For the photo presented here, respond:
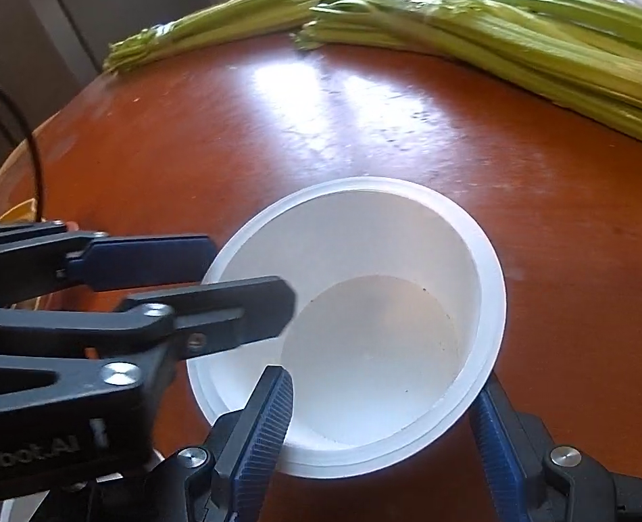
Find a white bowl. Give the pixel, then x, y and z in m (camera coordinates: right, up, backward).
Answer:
(371, 320), at (0.020, -0.023, -0.163)

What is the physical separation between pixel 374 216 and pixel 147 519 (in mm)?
128

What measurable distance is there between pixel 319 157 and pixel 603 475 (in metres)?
0.240

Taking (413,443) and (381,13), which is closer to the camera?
(413,443)

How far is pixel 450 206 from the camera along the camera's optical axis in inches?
5.34

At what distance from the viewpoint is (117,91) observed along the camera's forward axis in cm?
49.7

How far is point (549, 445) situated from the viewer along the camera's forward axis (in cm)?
7.4

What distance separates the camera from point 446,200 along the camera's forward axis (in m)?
0.138

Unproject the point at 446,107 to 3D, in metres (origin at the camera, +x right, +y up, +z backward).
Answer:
(0.083, 0.105, -0.261)

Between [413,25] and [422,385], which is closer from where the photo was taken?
[422,385]

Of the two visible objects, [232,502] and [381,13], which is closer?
[232,502]

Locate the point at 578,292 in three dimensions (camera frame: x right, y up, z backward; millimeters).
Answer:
(114, -14, -159)

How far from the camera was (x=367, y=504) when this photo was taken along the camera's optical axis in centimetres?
14.0

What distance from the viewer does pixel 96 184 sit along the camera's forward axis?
1.151 feet

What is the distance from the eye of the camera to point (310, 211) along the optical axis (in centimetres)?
16.2

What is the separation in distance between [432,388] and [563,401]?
0.056m

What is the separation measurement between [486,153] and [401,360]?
0.142 m

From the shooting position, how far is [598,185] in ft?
0.614
